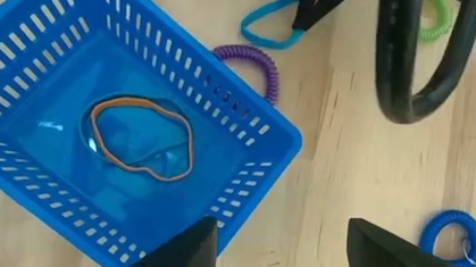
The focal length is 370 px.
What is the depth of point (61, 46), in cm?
21.4
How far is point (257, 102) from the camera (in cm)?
19.5
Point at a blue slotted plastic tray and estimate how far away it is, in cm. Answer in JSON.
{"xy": [77, 44], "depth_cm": 22.3}
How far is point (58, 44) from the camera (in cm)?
21.1
